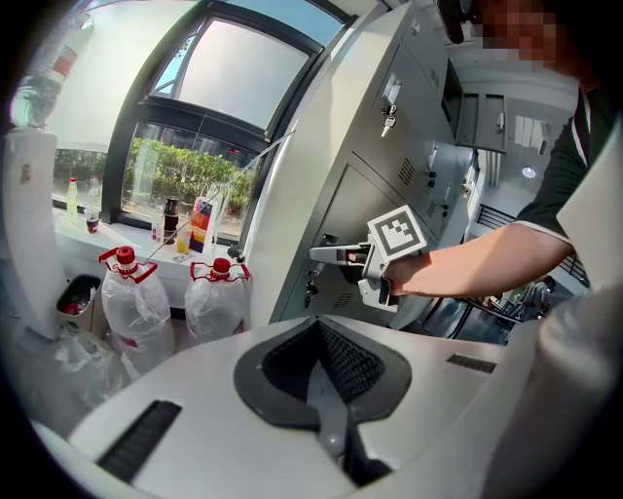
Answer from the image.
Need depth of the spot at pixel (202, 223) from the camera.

About 67.0 centimeters.

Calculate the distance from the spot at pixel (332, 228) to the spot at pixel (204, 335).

About 63.2 centimeters.

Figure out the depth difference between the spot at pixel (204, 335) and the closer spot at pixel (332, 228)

About 13.6 centimeters.

